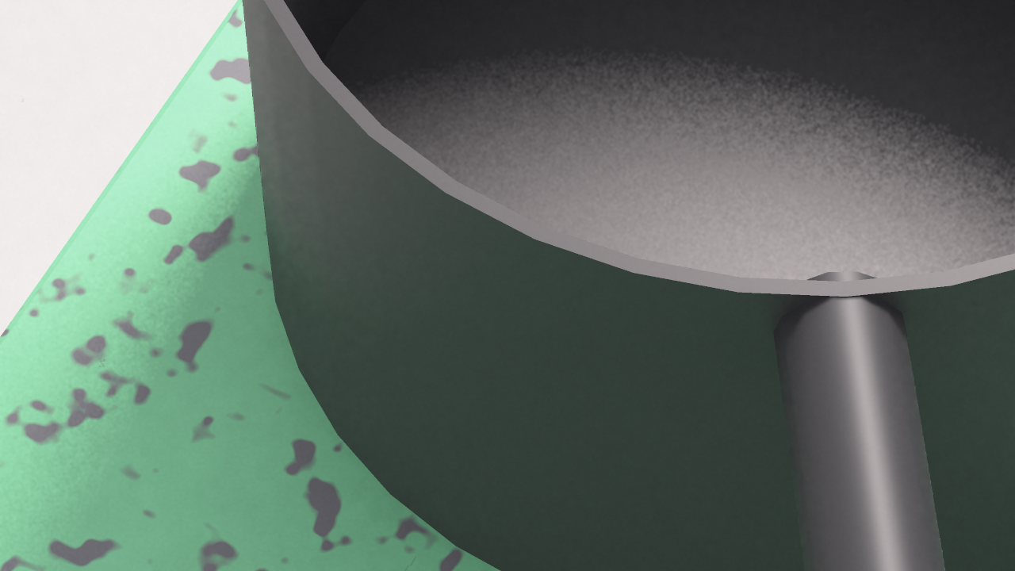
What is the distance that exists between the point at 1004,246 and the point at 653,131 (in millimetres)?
74

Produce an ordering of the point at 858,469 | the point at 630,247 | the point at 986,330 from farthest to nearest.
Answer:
the point at 630,247, the point at 986,330, the point at 858,469

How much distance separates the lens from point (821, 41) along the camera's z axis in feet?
2.795

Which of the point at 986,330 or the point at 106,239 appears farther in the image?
the point at 106,239

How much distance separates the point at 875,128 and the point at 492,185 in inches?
3.09

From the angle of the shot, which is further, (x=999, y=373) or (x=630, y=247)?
(x=630, y=247)

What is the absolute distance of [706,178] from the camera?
831mm

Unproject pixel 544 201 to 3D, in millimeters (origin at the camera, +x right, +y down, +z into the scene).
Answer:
(7, -17, 828)

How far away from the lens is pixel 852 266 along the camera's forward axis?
2.688 feet

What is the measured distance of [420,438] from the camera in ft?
2.509

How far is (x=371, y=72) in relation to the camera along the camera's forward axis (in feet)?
2.775

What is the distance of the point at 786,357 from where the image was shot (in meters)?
0.679

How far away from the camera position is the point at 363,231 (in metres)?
0.725

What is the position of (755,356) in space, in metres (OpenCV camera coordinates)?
(0.041, 0.012, 0.695)

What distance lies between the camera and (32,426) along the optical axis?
80.0 cm

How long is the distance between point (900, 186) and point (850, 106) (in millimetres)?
22

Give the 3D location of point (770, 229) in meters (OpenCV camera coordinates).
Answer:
(0.052, -0.011, 0.824)

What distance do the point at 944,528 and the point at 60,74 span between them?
0.922 metres

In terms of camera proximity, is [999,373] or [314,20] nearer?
[999,373]

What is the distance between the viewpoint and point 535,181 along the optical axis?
2.725ft

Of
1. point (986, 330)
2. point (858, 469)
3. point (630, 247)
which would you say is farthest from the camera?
point (630, 247)

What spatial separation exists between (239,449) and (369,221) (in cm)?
9.3

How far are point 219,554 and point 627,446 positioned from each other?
0.097 meters
